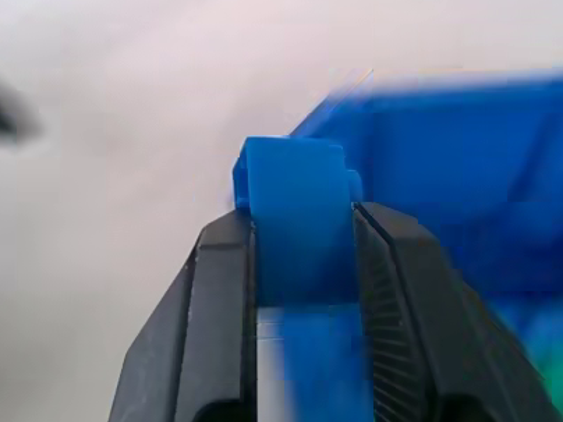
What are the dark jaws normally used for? Gripping and holding objects
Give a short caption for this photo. Close-up pick over a pale surface
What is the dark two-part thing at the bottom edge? A robot gripper
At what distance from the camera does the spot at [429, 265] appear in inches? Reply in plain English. Somewhere near 2.9 inches.
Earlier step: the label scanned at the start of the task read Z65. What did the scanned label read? The scanned label read Z65.
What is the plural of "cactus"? Cacti or cactuses
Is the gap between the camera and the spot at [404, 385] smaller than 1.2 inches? No
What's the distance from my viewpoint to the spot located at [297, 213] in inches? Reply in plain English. I'd say 3.8 inches.
